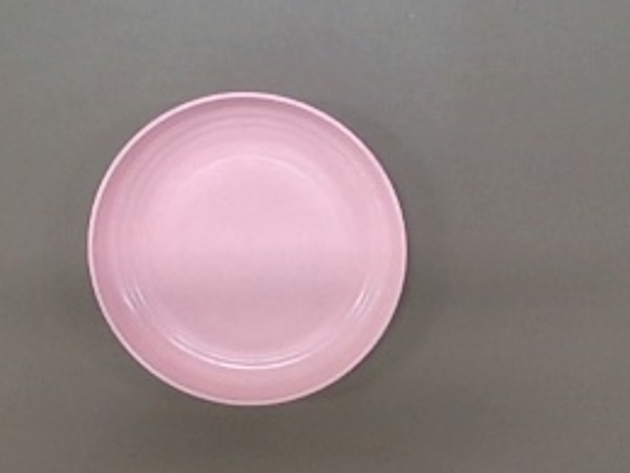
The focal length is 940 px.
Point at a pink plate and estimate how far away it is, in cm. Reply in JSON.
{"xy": [248, 248], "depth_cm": 60.9}
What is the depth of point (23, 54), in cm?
58.6
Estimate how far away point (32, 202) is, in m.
0.607
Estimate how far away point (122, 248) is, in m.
0.604
